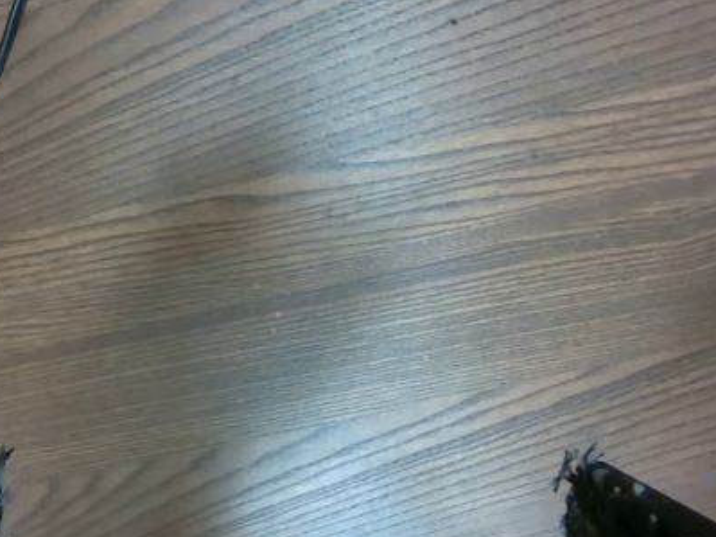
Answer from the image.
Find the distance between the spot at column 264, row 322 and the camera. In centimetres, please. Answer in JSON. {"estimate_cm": 36.3}
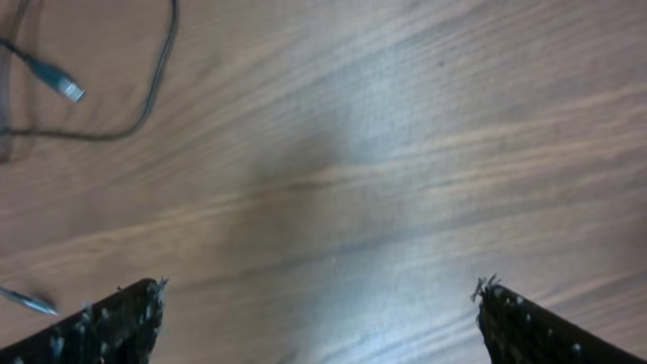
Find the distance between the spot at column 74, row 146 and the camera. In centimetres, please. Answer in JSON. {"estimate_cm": 30.4}
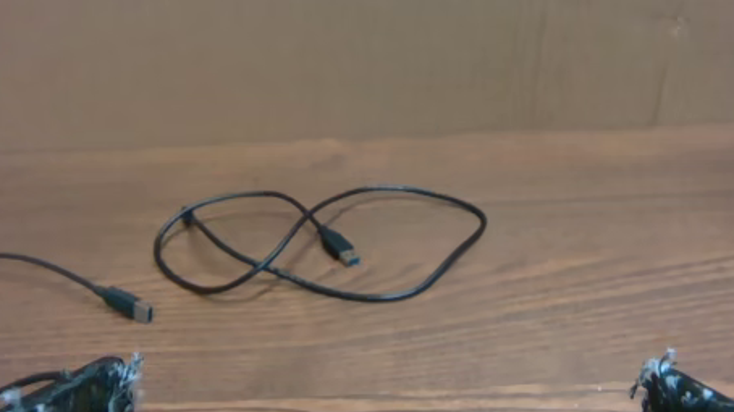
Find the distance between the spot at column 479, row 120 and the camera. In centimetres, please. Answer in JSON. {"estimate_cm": 60.7}
